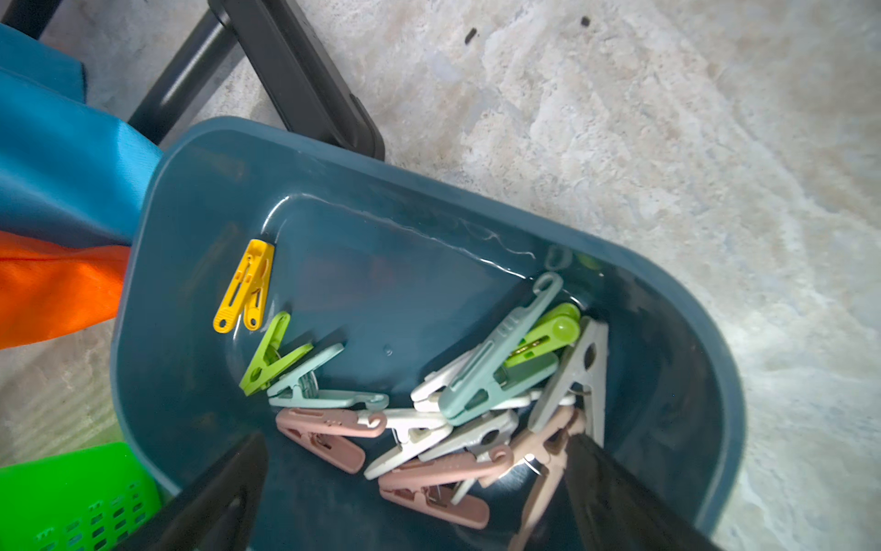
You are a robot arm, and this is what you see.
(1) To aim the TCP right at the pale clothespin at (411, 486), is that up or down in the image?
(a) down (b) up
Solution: a
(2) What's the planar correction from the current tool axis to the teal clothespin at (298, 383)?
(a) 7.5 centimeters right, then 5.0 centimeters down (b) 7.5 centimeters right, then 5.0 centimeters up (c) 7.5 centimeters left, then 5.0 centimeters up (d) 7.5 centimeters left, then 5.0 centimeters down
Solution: d
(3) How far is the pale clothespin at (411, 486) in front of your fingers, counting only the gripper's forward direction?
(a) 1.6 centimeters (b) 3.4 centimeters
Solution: b
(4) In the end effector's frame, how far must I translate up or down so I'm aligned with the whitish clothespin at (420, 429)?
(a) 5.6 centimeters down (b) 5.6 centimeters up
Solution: a
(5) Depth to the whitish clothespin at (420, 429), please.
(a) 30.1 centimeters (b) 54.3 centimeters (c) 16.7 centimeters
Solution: c
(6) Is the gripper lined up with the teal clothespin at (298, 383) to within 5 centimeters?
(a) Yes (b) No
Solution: b
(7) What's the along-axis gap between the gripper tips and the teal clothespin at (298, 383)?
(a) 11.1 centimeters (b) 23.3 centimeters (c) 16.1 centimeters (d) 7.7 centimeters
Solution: d
